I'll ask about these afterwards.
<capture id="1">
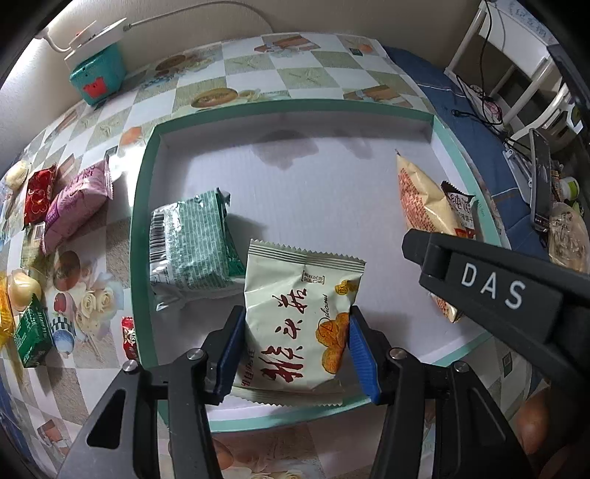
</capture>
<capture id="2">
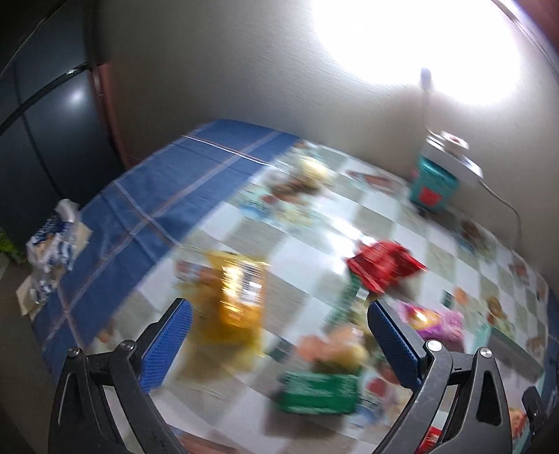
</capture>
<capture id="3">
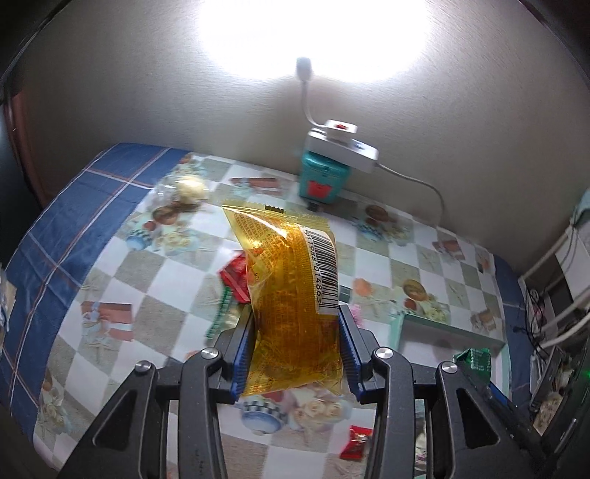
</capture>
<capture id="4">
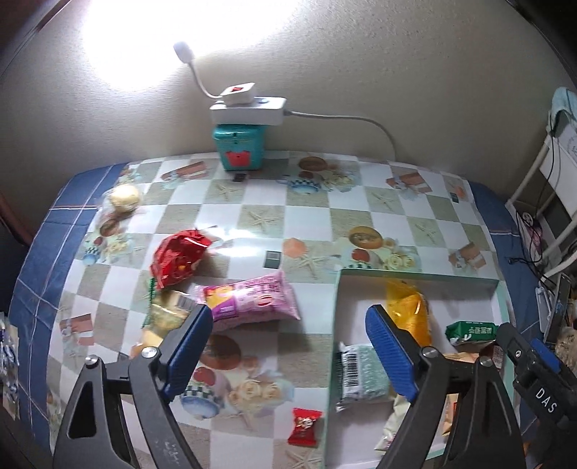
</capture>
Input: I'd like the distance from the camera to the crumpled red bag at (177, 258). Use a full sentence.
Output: From where the picture was taken, the crumpled red bag at (177, 258) is about 23.8 centimeters away.
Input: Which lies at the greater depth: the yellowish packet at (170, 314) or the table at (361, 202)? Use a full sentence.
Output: Between the yellowish packet at (170, 314) and the table at (361, 202), the one lying at greater depth is the table.
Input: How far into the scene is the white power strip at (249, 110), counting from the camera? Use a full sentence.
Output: By my estimate, the white power strip at (249, 110) is 27.6 centimeters from the camera.
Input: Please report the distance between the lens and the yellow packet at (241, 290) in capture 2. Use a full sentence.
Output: The camera sees the yellow packet at (241, 290) in capture 2 at a depth of 19.8 centimeters.
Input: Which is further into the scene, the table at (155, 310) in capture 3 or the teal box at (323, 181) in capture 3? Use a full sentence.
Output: Checking the table at (155, 310) in capture 3 against the teal box at (323, 181) in capture 3, the farther from the camera turns out to be the teal box.
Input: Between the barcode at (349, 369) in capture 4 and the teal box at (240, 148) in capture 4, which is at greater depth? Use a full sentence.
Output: Checking the barcode at (349, 369) in capture 4 against the teal box at (240, 148) in capture 4, the farther from the camera turns out to be the teal box.
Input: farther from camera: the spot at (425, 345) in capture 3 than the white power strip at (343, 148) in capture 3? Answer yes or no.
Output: no
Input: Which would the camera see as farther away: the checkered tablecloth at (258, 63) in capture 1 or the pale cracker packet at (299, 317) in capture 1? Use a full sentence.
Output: Between the checkered tablecloth at (258, 63) in capture 1 and the pale cracker packet at (299, 317) in capture 1, the one lying at greater depth is the checkered tablecloth.
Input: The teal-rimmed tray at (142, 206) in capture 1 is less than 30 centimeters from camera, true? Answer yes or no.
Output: yes
